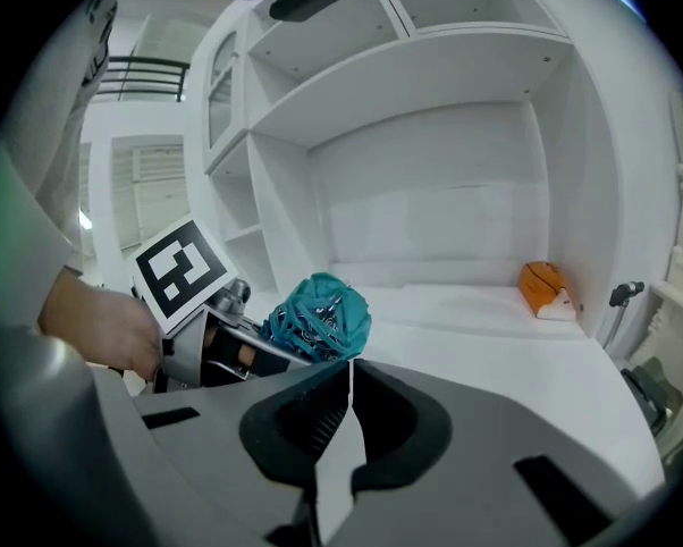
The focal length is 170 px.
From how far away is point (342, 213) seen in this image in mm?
555

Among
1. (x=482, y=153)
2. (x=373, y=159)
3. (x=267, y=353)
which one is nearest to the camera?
(x=267, y=353)

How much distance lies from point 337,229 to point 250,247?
0.356 meters

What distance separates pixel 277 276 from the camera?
0.453 metres

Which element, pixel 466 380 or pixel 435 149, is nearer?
pixel 466 380

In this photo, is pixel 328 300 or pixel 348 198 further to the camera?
pixel 348 198

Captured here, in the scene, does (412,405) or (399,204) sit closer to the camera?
(412,405)

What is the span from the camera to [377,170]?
449 mm

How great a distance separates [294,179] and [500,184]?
1.876ft

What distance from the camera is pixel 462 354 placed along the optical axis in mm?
218

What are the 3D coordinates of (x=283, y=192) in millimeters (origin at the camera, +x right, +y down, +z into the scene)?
(-168, -230, 449)

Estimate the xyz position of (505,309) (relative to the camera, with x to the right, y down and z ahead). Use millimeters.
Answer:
(341, 75, 265)

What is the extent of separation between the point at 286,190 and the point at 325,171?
0.538 feet

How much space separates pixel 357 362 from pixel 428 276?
441 millimetres

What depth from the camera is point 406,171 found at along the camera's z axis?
409 mm

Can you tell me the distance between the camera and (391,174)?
1.415 feet

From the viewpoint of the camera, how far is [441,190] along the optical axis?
37.8 cm

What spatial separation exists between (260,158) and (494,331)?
0.647 meters

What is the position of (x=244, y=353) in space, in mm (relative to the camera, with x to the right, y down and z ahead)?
(-70, 57, 108)

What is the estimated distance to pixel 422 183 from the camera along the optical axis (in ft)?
1.307

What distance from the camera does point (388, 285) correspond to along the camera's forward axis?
1.754 feet

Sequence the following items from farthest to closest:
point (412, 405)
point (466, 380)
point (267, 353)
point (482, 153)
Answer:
point (482, 153) → point (466, 380) → point (267, 353) → point (412, 405)

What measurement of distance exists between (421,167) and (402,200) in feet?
0.343
